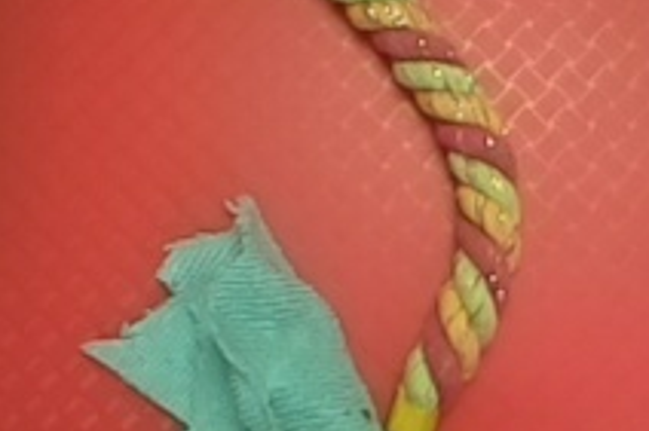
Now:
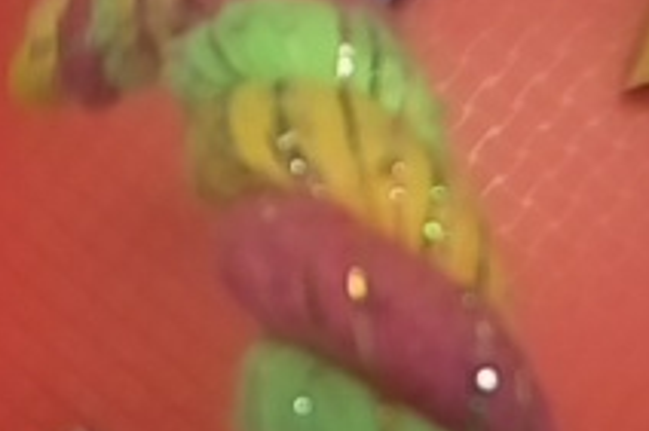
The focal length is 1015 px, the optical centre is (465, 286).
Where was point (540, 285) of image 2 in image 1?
[635, 113]
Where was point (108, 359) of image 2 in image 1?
[272, 141]
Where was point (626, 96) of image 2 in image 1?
out of view
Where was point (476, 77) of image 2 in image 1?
out of view
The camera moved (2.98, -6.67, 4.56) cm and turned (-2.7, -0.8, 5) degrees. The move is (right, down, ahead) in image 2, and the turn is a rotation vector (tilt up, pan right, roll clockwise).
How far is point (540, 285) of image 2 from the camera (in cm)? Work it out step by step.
Match in image 1: (635, 113)
Lens distortion: small
With the camera's turn undone = (635, 113) rotated by (2.7, 0.8, -5) degrees = (633, 48)
Parallax in y = 48 - 285 = -237 px
Pixels from centre = 48 - 286 = -238 px
Depth = (focal length · move down - pixels from centre · move ahead) / parallax = (1015 · (-6.67) - (-238) · 4.56) / (-237) = (-6770.05 - (-1085.28)) / (-237) = -5684.77 / (-237) = 24.0 cm
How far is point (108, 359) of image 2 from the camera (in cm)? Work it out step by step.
Match in image 1: (272, 141)
Lens distortion: small
With the camera's turn undone = (272, 141) rotated by (2.7, 0.8, -5) degrees = (271, 109)
Parallax in y = 109 - 359 = -250 px
Pixels from centre = 109 - 286 = -177 px
Depth = (focal length · move down - pixels from centre · move ahead) / parallax = (1015 · (-6.67) - (-177) · 4.56) / (-250) = (-6770.05 - (-807.12)) / (-250) = -5962.93 / (-250) = 23.9 cm
